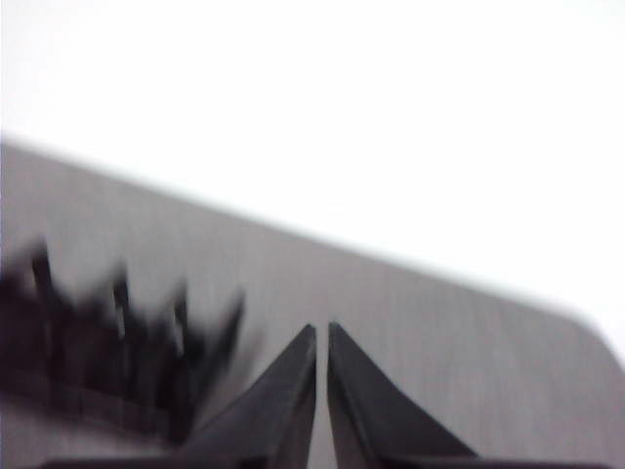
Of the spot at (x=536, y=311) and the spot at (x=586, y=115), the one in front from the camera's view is the spot at (x=586, y=115).
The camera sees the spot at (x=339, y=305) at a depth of 57 cm.
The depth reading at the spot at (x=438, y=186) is 67 cm.
